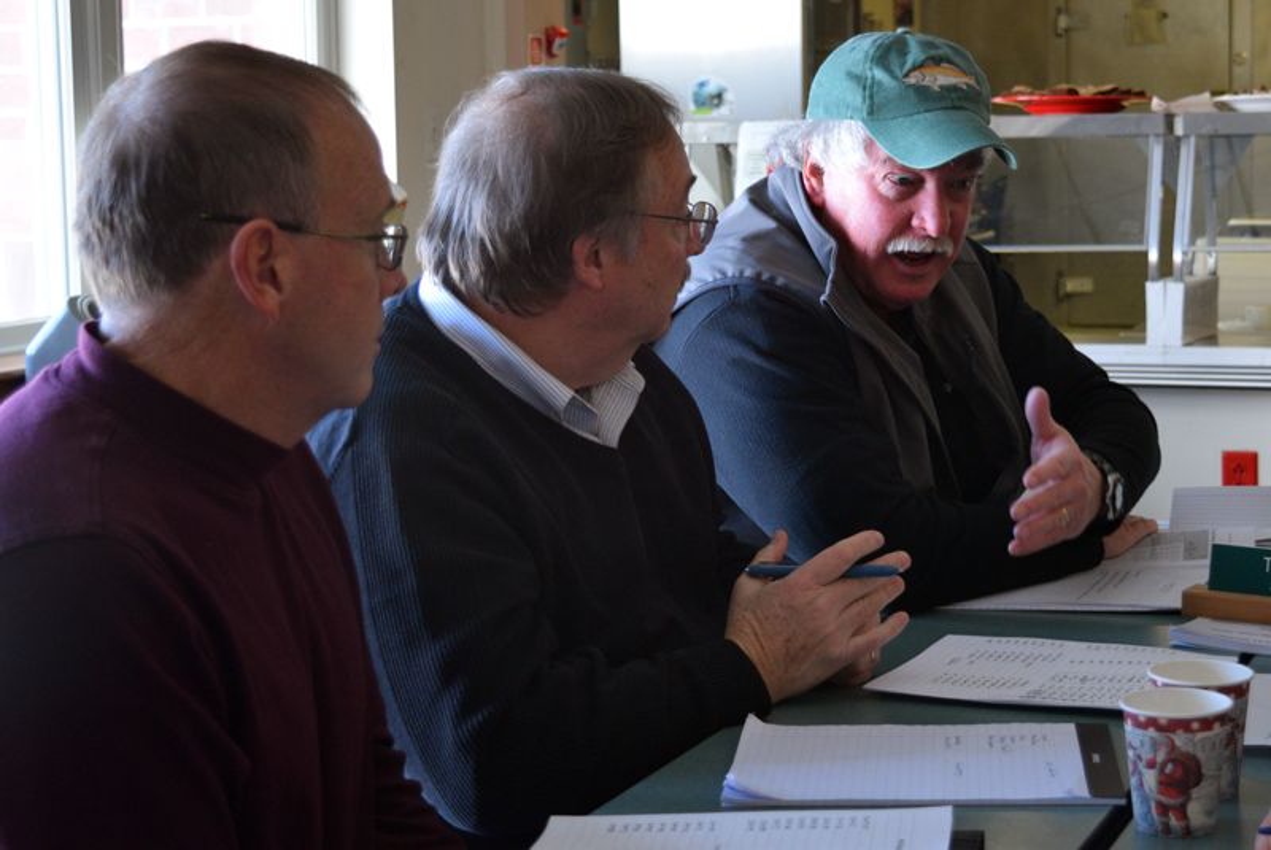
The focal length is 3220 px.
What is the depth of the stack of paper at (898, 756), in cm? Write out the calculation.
Endpoints: (730, 763), (1116, 761)
Real size ≈ 30.4 cm
Size in pixels = √((1116 - 730)² + (763 - 761)²) = 386 px
Distance from the camera = focal length · real size / size in pixels = 3220 · 30.4 / 386 = 253.6 cm
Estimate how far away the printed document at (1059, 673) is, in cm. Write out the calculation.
Endpoints: (864, 687), (1209, 655)
Real size ≈ 29.8 cm
Size in pixels = √((1209 - 864)² + (687 - 655)²) = 346 px
Distance from the camera = focal length · real size / size in pixels = 3220 · 29.8 / 346 = 277.3 cm
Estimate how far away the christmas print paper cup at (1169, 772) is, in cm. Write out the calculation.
Endpoints: (1178, 687), (1178, 838)
Real size ≈ 11.1 cm
Size in pixels = 838 - 687 = 151 px
Distance from the camera = focal length · real size / size in pixels = 3220 · 11.1 / 151 = 236.7 cm
